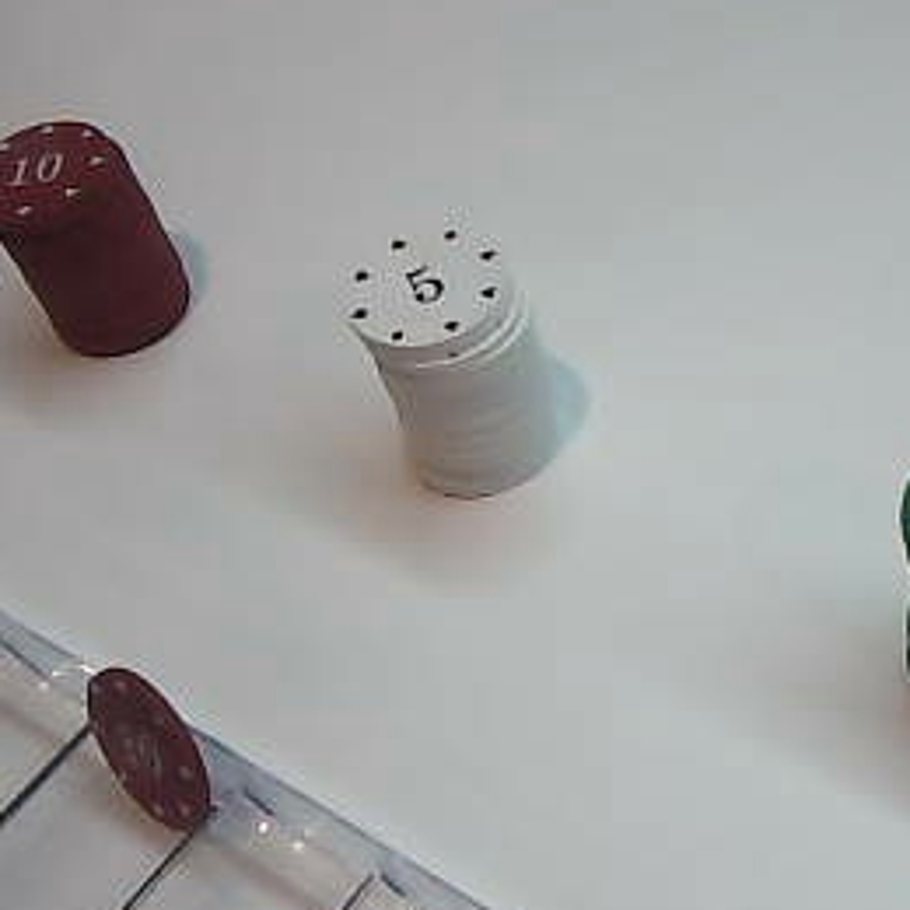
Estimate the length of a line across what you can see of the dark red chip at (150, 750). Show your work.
Physical size ~ 3.9 cm
Edges: (98, 672), (201, 826)
Size in the image = sqrt((201 - 98)**2 + (826 - 672)**2) = 185 px
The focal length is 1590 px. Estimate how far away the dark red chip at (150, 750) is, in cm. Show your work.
Distance = focal length * physical size / size in the image = 1590 * 3.9 / 185 = 33.5 cm
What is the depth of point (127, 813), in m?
0.356
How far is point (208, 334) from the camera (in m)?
0.446
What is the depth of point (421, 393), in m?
0.367
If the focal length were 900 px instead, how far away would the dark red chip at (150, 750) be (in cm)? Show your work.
Distance = focal length * physical size / size in the image = 900 * 3.9 / 185 = 19.0 cm
